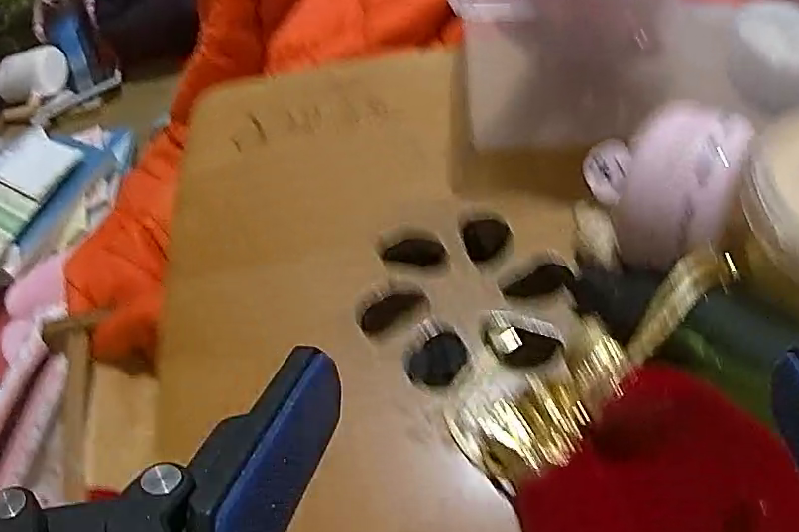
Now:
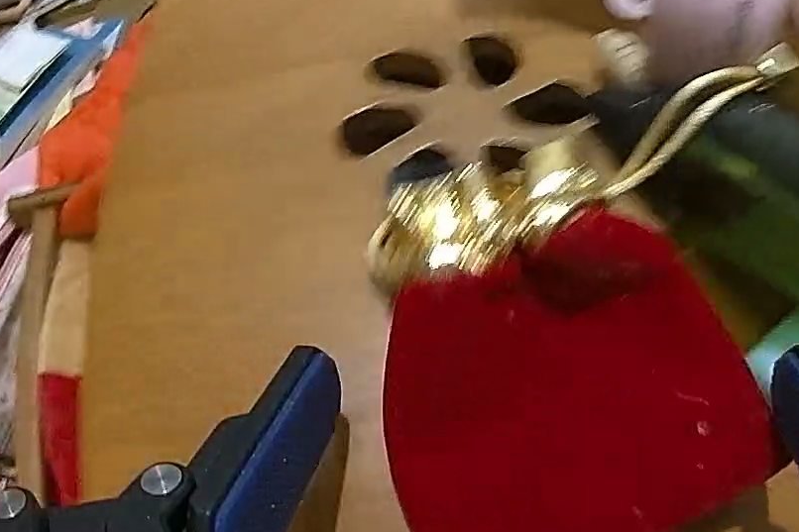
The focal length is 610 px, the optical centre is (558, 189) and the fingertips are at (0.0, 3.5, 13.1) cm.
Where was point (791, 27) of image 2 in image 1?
[738, 221]
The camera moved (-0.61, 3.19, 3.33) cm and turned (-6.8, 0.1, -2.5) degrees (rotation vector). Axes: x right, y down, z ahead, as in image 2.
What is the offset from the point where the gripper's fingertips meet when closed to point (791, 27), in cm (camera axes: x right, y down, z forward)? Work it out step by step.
In image 1: (738, 221)
Lens distortion: too large to triangulate
Estimated depth ≈ 14.3 cm
Right of the camera ≈ 5.9 cm
Down from the camera ≈ -4.1 cm
From the fingertips = (right, down, depth) - fingertips = (5.9, -4.1, 14.3) - (0.0, 3.5, 13.1) = (5.9, -7.6, 1.2) cm
Between the fingers? no
